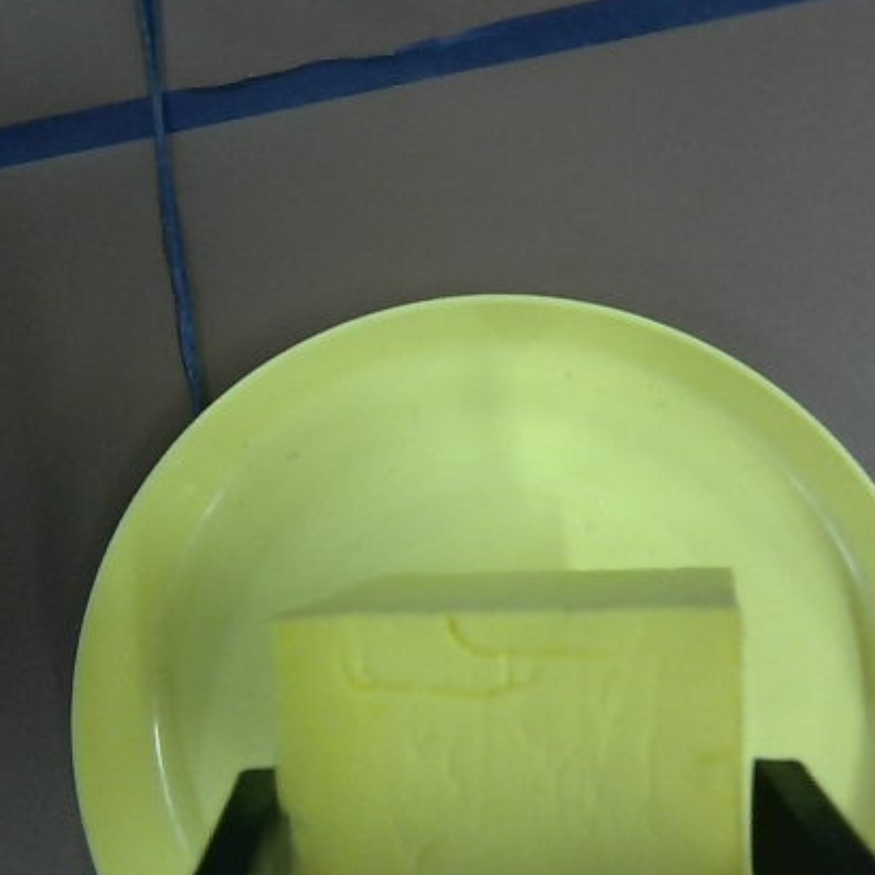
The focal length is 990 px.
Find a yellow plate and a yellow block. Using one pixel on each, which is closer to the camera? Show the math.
Yellow plate: at (182, 575), depth: about 24.5 cm
Yellow block: at (511, 758), depth: about 13.9 cm
Depths: 13.9 < 24.5
Closer: yellow block
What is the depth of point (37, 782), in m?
0.261
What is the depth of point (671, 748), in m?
0.137
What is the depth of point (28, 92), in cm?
26.0
